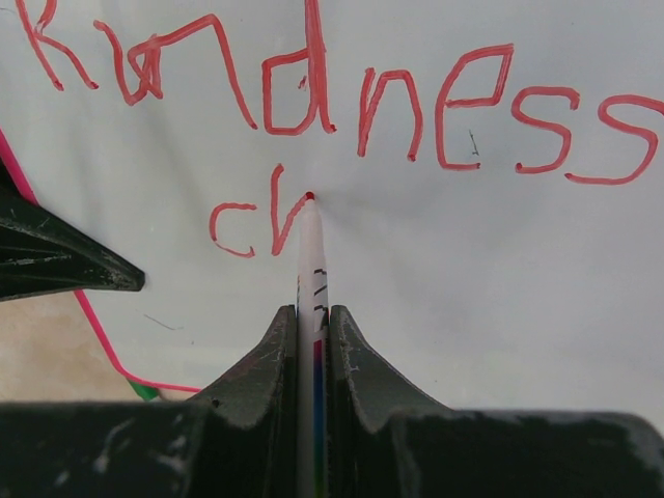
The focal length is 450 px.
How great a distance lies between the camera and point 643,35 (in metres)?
0.129

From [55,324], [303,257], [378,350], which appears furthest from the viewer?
[55,324]

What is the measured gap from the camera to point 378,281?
21.7cm

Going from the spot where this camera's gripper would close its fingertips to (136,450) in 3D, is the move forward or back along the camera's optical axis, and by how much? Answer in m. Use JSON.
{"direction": "back", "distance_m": 0.117}

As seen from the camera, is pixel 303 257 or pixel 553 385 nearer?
pixel 303 257

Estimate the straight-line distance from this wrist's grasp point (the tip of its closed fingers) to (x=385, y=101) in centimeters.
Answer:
7.4

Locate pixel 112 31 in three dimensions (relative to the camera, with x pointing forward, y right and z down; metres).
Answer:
(0.140, -0.069, -0.069)

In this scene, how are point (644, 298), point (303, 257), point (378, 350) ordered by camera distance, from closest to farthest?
1. point (303, 257)
2. point (644, 298)
3. point (378, 350)

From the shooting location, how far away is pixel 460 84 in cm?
14.4

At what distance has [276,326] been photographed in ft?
0.382

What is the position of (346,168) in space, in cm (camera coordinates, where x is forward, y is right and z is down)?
(17.2, 0.5, -3.1)

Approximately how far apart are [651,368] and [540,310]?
0.090m

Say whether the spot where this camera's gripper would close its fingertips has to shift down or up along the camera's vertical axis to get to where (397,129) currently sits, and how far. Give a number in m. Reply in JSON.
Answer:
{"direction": "up", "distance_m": 0.063}

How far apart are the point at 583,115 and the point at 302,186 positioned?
102mm

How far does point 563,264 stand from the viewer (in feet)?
0.649

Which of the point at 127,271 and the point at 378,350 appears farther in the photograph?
the point at 378,350

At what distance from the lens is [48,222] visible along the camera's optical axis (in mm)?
199

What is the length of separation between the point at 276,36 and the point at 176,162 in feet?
0.217

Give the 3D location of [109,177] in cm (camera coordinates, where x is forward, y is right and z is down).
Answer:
(18.5, -9.2, -2.9)

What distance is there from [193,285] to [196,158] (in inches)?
3.27

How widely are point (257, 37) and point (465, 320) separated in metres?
0.167

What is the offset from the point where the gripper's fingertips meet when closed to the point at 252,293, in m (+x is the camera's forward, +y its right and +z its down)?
(0.084, -0.037, 0.001)

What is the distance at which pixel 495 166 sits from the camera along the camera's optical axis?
0.165m

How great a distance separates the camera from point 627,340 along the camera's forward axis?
0.768 ft

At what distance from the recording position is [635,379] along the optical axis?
0.852ft

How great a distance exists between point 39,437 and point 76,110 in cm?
16.2

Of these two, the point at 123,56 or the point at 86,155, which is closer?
the point at 123,56
